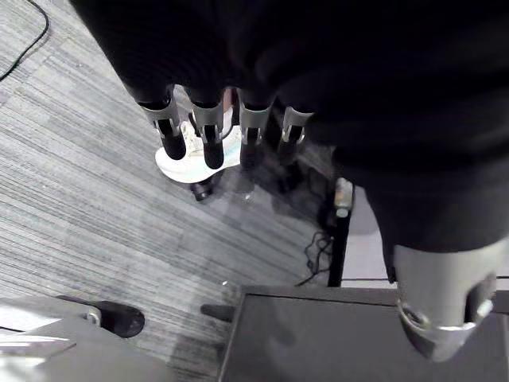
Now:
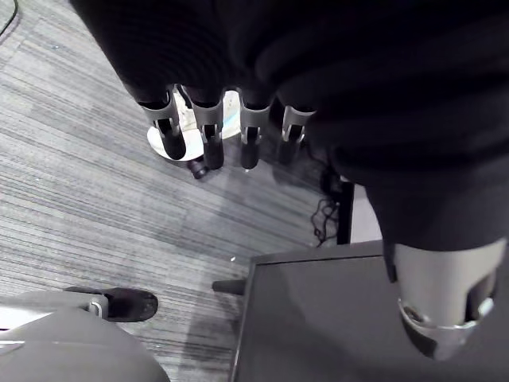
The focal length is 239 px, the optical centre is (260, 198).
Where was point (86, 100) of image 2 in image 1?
[101, 117]
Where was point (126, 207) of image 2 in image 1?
[126, 221]
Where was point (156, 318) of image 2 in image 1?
[141, 337]
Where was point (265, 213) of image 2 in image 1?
[260, 239]
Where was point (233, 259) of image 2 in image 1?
[224, 283]
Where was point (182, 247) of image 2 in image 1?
[176, 267]
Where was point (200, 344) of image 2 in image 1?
[181, 368]
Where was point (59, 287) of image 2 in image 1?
[49, 295]
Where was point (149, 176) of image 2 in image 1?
[152, 194]
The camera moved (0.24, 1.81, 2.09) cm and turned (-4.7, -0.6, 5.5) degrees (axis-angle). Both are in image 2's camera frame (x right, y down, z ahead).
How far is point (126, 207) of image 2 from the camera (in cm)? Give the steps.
Same point in image 1: (126, 221)
Lens distortion: small
Corrected for the turn = (126, 221) rotated by (4.7, 0.6, -5.5) degrees = (132, 214)
Disparity in y = 214 − 207 = 7 px, too small to triangulate
Depth by eye ≈ 57.5 cm
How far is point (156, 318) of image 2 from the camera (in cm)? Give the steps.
Same point in image 1: (141, 337)
Lens distortion: small
Corrected for the turn = (141, 337) rotated by (4.7, 0.6, -5.5) degrees = (162, 321)
Disparity in x = 162 − 156 = 6 px, too small to triangulate
Depth by eye ≈ 56.2 cm
